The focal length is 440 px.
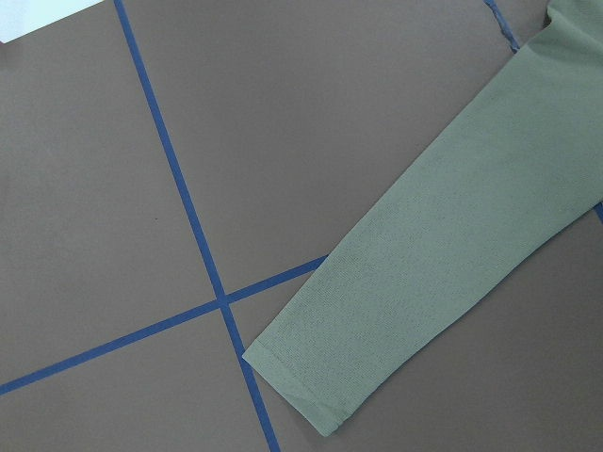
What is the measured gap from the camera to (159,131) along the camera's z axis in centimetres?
50.7

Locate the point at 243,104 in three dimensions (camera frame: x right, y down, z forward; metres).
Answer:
(-0.067, -0.142, 0.503)

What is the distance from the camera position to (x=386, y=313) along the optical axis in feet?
1.49

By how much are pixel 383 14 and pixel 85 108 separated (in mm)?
368

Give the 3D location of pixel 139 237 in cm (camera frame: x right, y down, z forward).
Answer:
(-18.1, 1.0, 48.9)

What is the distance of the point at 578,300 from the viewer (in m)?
0.44

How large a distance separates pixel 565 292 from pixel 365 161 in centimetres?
24.4

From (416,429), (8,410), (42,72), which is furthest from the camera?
(42,72)

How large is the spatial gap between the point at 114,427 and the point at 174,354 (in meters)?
0.10

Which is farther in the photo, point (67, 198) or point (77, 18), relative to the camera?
point (77, 18)

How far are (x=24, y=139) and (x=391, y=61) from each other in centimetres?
44.0

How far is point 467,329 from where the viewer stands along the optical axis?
1.458 feet

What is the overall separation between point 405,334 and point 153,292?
0.27 metres

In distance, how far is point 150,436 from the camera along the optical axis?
454mm

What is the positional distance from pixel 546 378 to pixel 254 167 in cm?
37.0

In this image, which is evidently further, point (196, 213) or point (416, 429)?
point (196, 213)

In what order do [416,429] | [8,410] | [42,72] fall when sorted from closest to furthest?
1. [416,429]
2. [8,410]
3. [42,72]

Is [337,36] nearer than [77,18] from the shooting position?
Yes

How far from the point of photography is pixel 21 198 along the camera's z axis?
509mm

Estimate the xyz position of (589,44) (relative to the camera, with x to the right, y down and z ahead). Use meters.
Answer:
(0.315, -0.202, 0.477)

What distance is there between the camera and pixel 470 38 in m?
0.49

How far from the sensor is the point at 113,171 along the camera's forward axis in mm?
504

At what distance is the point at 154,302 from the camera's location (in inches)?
18.73
